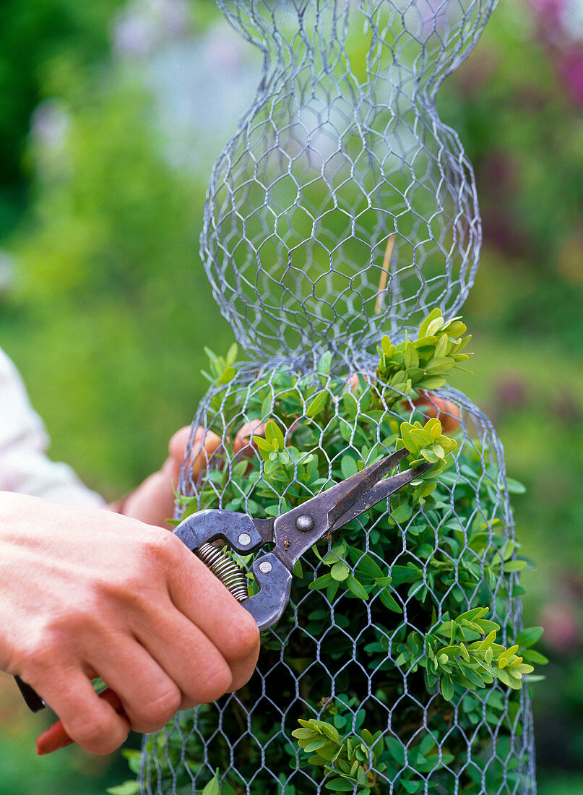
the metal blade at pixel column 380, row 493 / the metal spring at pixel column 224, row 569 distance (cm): 6.8
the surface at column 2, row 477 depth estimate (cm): 61.6
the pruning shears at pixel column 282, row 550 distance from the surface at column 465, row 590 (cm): 8.6
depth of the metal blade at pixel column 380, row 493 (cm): 42.4
